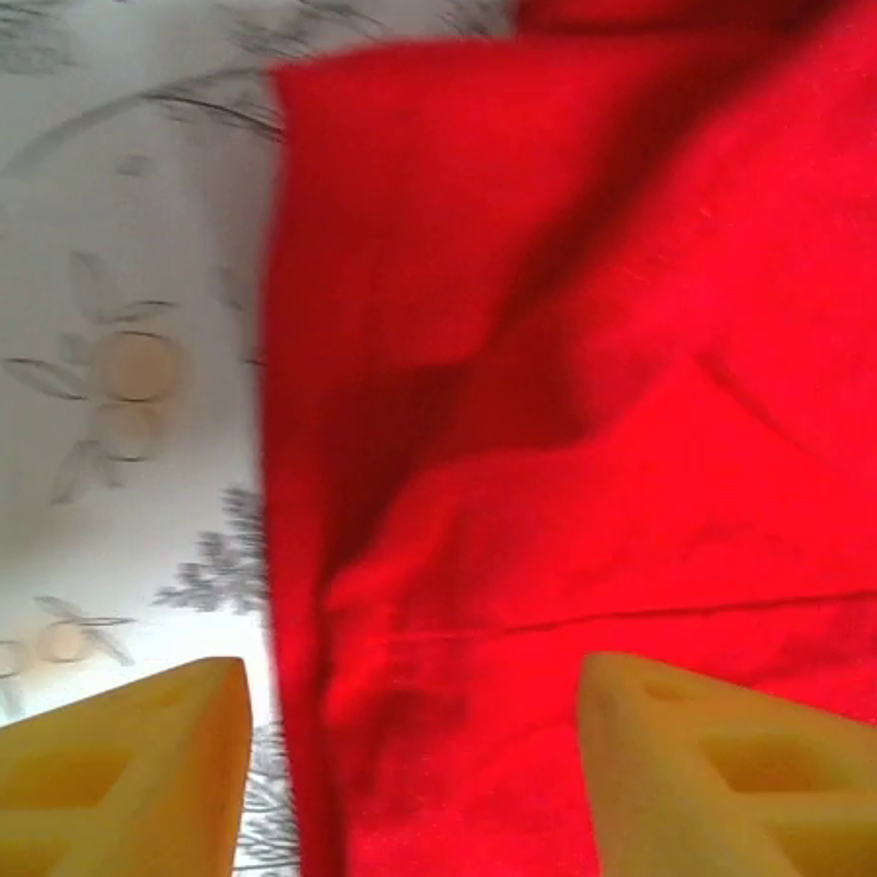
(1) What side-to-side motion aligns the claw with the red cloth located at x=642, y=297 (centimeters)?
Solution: right 3.6 centimeters
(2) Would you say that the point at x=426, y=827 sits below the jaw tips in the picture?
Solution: yes
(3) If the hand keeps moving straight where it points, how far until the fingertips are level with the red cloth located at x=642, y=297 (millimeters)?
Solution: about 45 millimeters
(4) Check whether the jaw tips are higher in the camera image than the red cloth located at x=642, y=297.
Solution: no
